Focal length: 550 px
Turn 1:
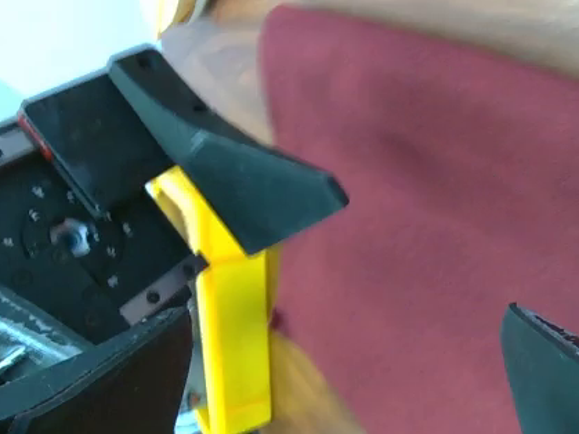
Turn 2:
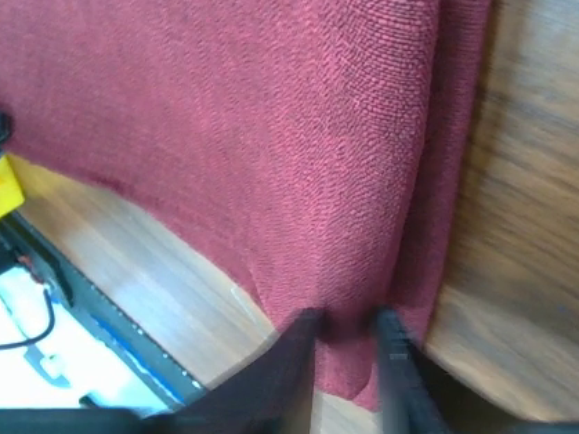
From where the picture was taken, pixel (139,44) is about nineteen centimetres away.
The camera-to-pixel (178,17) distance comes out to seventeen centimetres.
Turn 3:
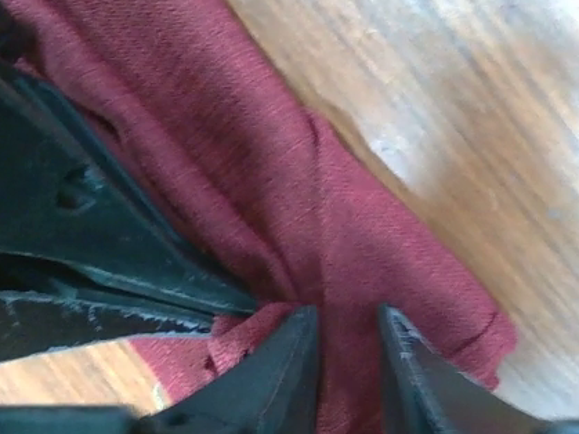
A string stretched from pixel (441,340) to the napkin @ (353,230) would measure four centimetres.
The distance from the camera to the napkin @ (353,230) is fifteen centimetres.
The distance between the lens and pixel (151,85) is sixteen centimetres.
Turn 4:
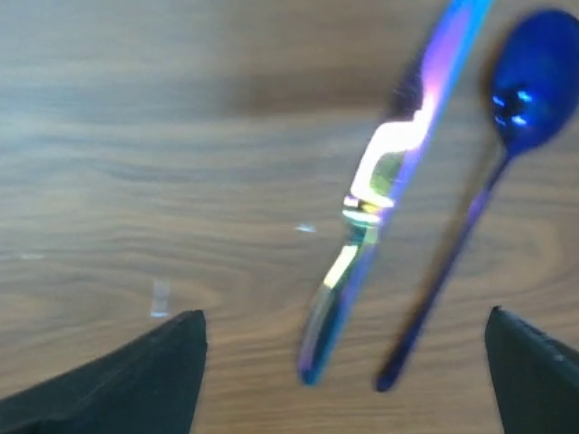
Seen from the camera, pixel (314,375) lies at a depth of thirty centimetres.
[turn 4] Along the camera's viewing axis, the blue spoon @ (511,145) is twenty-two centimetres out.
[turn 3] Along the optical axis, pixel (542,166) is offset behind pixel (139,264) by two centimetres.
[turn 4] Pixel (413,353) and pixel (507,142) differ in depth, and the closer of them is pixel (507,142).
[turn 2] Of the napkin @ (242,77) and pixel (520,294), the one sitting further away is the napkin @ (242,77).
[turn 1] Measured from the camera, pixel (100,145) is twenty-three centimetres away.
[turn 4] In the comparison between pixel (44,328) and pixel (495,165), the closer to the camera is pixel (495,165).
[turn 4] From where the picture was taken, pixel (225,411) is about thirty-one centimetres away.
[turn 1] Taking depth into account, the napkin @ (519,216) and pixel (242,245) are twelve centimetres apart.
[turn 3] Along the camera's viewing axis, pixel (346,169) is fifteen centimetres out.
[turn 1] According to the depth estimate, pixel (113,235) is twenty-three centimetres from the camera.
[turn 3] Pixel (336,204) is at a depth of fifteen centimetres.
